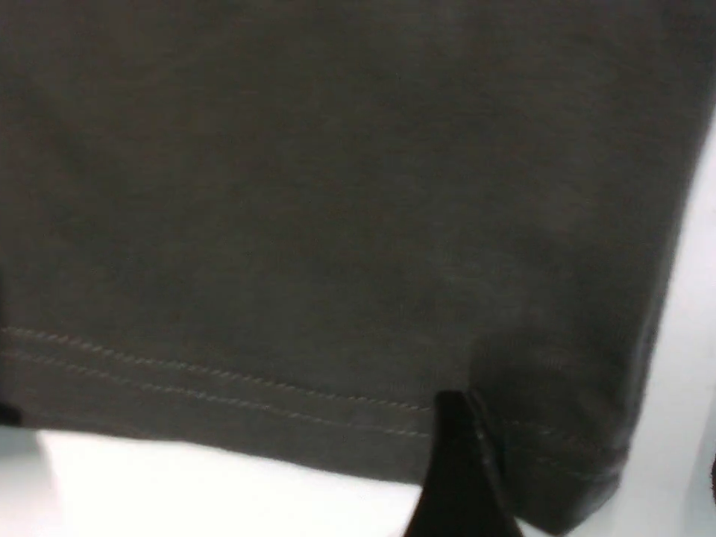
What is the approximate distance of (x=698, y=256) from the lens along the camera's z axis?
13.7 cm

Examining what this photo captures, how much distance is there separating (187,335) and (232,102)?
0.180 feet

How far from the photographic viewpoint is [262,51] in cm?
13.1

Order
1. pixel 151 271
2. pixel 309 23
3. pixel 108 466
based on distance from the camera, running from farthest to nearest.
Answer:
pixel 108 466 > pixel 151 271 > pixel 309 23

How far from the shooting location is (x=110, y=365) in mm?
160

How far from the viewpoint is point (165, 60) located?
0.133 m

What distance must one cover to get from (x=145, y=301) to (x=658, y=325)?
11.3 cm

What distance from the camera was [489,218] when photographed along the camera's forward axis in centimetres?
13.7

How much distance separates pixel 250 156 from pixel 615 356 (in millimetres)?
88

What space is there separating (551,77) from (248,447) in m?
0.107

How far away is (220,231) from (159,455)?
71mm

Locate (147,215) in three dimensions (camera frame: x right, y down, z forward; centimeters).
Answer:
(-4.6, -1.1, 14.7)

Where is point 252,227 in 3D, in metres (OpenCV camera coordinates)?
(-0.023, -0.009, 0.144)

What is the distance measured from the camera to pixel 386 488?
0.172m

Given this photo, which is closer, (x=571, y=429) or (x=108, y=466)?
(x=571, y=429)

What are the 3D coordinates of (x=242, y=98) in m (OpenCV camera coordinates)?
(-0.023, -0.034, 0.135)

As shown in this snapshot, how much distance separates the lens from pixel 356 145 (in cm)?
13.5

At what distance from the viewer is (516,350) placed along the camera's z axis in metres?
0.146

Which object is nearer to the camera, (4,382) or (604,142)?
(604,142)

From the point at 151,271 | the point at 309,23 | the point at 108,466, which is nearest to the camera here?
the point at 309,23

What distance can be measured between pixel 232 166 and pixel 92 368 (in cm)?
6.2

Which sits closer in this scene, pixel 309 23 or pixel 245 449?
pixel 309 23

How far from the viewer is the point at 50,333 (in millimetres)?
160
